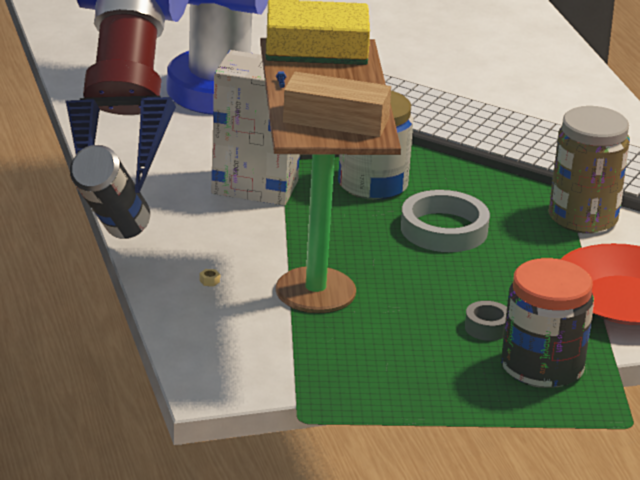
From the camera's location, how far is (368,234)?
233.1cm

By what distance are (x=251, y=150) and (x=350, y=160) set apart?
11.7 cm

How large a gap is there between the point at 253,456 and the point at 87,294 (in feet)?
1.84

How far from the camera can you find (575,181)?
91.43 inches

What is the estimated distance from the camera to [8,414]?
11.159 feet

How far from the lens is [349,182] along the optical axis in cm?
239.5

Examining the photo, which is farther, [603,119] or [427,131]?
[427,131]

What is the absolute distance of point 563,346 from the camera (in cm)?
205.5

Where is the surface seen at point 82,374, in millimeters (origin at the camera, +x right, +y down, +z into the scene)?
(-401, 227, 3511)

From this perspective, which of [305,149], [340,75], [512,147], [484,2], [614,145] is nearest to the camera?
[305,149]

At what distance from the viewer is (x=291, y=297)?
2193 mm

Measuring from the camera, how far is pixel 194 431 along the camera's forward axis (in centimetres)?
201.7

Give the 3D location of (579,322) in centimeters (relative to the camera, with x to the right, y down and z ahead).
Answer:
(25.6, 8.1, 204.9)

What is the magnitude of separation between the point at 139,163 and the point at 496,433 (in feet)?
4.50

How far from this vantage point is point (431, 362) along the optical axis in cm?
211.5

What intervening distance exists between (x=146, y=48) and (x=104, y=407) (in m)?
1.29

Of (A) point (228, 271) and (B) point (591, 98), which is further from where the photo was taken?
(B) point (591, 98)

